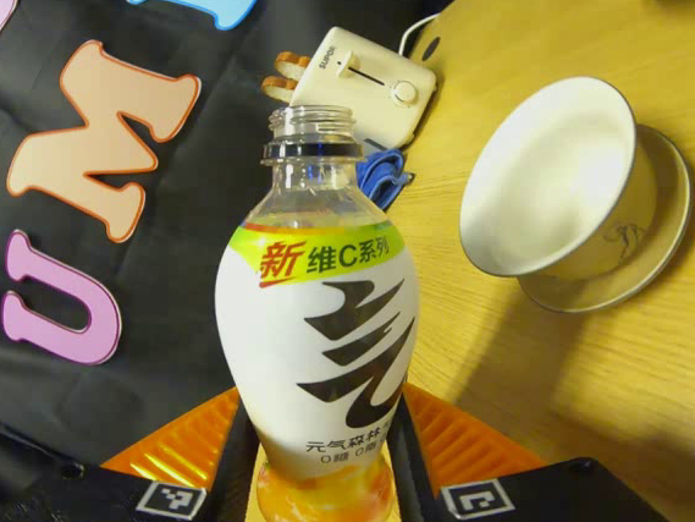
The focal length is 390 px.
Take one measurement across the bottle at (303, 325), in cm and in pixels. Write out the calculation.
Physical size: about 4.9 cm
Edges: (218, 325), (415, 325)
Apparent size = 415 - 218 = 197 px
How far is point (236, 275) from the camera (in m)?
0.09
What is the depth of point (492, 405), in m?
0.15
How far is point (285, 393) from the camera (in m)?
0.09
